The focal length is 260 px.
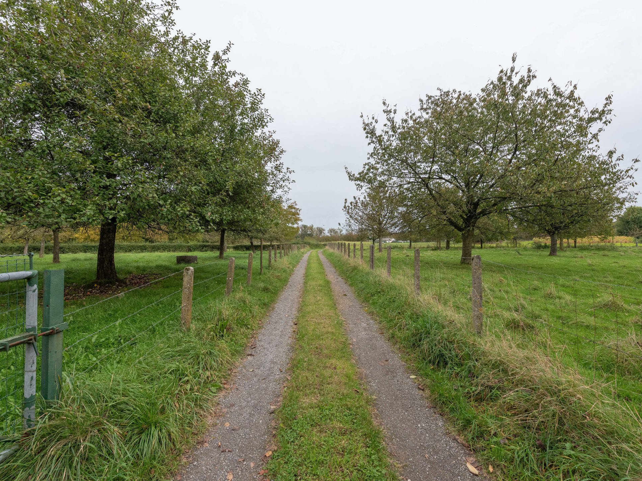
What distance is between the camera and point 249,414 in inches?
135

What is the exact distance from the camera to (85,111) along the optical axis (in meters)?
7.19

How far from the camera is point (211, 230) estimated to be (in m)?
10.5

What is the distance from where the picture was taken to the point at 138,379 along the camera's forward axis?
337 centimetres

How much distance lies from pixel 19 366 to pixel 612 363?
936 cm

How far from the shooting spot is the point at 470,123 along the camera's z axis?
1426 centimetres

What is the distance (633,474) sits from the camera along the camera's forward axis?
88.5 inches

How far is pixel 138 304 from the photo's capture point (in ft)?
23.5

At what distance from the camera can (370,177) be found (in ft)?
55.9

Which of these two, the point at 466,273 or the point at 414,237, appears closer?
the point at 466,273

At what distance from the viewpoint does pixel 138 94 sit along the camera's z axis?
25.3ft

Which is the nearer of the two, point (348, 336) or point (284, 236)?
point (348, 336)

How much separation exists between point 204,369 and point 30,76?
8.78 meters

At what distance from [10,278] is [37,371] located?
10.5 ft

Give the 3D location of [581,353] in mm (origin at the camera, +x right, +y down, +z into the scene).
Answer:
(4496, 1950, 4642)

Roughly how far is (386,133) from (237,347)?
1490 centimetres

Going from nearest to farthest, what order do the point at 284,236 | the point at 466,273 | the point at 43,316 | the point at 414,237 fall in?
1. the point at 43,316
2. the point at 466,273
3. the point at 414,237
4. the point at 284,236

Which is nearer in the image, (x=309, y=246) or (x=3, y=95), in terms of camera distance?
(x=3, y=95)

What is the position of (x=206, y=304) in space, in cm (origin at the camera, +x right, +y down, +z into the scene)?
(-306, 171, 693)

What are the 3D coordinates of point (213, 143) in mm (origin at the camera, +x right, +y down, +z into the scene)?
(-3812, -3445, 9256)

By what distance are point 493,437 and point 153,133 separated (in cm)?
987

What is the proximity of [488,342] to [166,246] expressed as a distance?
1708 inches

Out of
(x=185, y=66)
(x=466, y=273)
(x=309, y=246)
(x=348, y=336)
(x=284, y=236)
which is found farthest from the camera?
(x=309, y=246)
